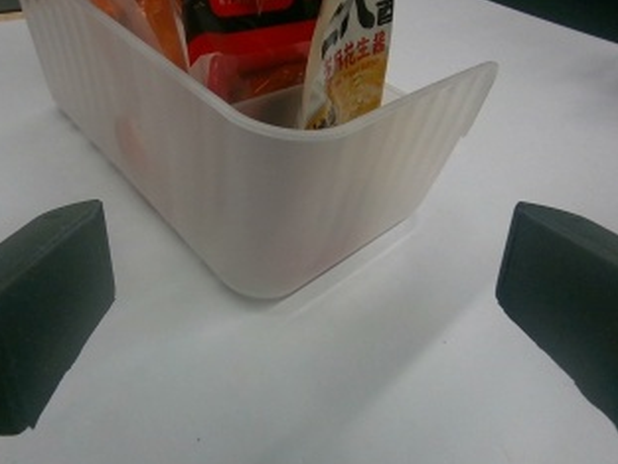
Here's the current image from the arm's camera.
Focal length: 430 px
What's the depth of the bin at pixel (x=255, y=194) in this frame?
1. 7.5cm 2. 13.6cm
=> 2.
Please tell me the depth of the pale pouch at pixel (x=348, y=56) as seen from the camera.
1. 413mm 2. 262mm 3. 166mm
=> 3.
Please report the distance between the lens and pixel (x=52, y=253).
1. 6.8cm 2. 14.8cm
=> 1.
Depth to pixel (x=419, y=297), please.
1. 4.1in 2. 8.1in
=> 2.
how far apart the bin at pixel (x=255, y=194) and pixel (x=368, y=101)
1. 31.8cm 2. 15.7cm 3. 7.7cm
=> 3.
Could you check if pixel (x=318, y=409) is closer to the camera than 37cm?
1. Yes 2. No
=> 1.
